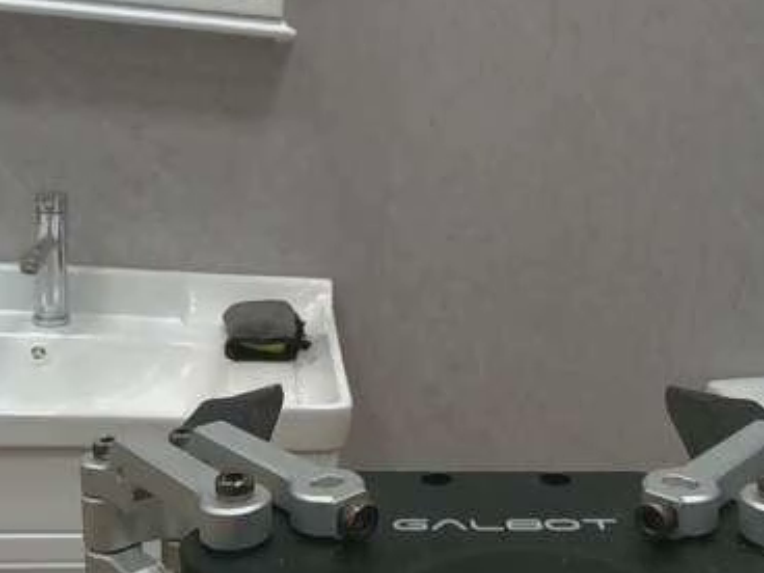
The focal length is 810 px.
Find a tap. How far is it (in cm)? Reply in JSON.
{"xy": [42, 260], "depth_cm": 103.0}
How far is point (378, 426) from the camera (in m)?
1.33
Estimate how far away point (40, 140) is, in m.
1.16
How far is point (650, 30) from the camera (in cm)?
131.8
